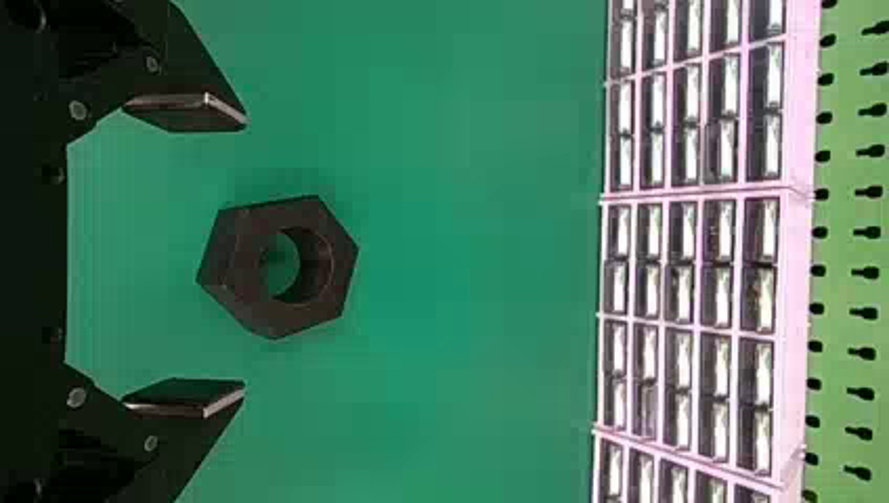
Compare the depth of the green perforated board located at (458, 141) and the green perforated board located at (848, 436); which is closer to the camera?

Looking at the green perforated board located at (458, 141) and the green perforated board located at (848, 436), the camera sits closer to the green perforated board located at (458, 141).

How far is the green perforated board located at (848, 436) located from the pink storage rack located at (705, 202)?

The segment joining the green perforated board located at (848, 436) and the pink storage rack located at (705, 202) has a length of 352 mm.

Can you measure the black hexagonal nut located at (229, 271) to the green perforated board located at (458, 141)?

The distance separating the black hexagonal nut located at (229, 271) and the green perforated board located at (458, 141) is roughly 262 mm.

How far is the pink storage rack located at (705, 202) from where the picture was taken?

The picture puts the pink storage rack located at (705, 202) at a depth of 544 mm.

